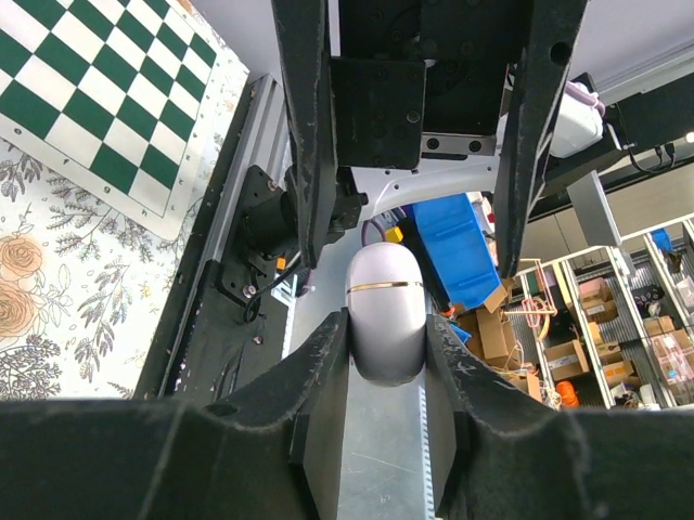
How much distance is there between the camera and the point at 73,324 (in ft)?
1.192

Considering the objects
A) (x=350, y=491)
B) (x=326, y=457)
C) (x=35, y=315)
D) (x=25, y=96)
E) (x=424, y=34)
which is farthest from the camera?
(x=350, y=491)

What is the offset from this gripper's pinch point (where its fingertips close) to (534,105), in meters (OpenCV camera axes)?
(0.053, -0.074, 0.009)

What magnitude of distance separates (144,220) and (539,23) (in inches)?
15.39

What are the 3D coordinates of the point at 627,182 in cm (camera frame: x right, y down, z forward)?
(279.0, -77.4, 437.8)

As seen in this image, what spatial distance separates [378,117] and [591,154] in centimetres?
35.7

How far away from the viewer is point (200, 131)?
0.561 meters

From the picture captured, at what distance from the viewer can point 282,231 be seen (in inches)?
20.75

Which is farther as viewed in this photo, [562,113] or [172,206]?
[172,206]

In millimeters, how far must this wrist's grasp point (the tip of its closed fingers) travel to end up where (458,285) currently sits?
858

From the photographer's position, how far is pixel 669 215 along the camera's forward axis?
400.1 centimetres

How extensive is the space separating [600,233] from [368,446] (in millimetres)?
715

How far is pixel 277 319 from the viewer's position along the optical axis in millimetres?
551

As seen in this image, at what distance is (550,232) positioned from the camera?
182.28 inches

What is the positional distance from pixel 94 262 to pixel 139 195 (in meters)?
0.088

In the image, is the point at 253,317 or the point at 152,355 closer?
the point at 152,355

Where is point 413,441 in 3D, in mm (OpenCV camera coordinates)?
(106, 287, 725)

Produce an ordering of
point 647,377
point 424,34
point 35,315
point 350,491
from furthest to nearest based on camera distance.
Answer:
point 647,377 > point 350,491 > point 35,315 > point 424,34

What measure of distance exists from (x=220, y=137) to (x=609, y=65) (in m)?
0.606

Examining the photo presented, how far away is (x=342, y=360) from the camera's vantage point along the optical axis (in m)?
0.115

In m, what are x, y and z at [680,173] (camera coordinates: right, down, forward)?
(3.188, -0.828, 4.146)

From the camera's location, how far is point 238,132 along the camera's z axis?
24.72 inches

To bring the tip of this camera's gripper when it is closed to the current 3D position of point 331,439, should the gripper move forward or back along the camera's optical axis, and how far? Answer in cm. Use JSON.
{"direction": "back", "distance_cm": 5.1}

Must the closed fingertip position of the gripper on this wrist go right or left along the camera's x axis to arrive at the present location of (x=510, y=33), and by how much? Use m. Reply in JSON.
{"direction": "right", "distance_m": 0.053}

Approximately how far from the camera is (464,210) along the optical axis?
2.912ft

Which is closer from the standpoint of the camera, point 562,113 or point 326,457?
point 326,457

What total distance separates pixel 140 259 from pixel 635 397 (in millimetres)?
3977
